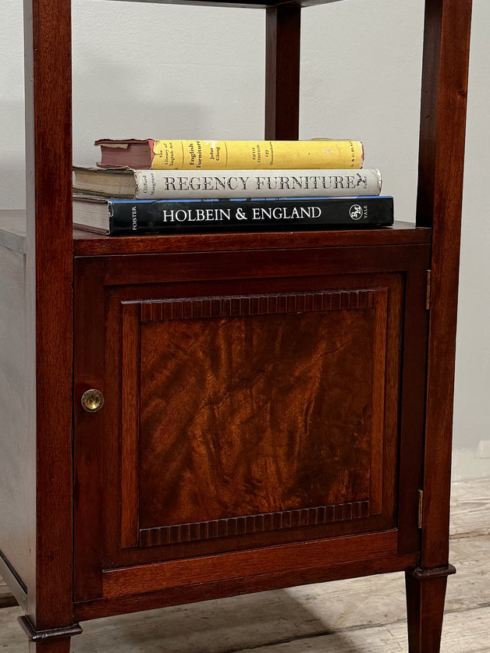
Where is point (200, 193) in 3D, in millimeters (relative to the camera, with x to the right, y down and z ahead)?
(-58, -172, 1422)

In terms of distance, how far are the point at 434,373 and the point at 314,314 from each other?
8.8 inches

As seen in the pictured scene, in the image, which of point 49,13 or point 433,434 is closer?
point 49,13

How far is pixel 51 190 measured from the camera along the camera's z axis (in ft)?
4.30

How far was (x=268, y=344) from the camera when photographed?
1487 mm

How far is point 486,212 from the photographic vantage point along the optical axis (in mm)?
2670

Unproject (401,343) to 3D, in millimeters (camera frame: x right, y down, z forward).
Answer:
(223, 24, 1583)

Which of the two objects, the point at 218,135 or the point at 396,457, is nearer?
the point at 396,457

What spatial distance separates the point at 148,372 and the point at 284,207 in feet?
0.94

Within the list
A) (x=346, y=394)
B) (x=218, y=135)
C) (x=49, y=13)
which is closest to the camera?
(x=49, y=13)

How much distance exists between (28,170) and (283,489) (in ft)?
1.84

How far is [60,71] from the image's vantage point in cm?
130

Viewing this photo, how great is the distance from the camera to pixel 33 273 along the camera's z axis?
4.37 ft

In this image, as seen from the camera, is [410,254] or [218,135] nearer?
[410,254]

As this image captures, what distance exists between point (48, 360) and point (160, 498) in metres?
0.25

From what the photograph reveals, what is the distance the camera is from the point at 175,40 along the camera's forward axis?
229 cm

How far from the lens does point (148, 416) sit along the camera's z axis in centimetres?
144

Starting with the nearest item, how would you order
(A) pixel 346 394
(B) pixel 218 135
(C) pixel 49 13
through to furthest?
(C) pixel 49 13, (A) pixel 346 394, (B) pixel 218 135

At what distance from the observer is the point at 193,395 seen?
146 cm

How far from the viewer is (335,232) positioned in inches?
59.3

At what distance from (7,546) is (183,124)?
110 centimetres

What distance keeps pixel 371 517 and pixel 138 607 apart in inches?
14.5

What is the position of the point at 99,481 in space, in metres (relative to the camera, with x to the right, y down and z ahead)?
(-0.19, 0.20, 1.42)
